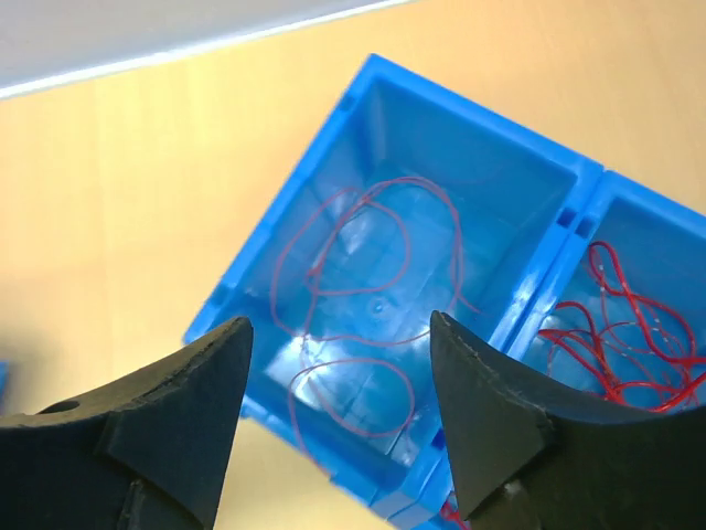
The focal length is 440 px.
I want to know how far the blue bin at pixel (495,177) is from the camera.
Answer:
approximately 29.8 cm
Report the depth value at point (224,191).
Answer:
approximately 37.7 cm
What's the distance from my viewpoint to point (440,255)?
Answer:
approximately 34.7 cm
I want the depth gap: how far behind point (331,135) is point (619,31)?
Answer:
approximately 10.5 cm
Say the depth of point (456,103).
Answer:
approximately 25.7 cm
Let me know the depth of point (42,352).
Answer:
approximately 36.3 cm
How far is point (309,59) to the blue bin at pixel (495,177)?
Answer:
approximately 21.1 cm
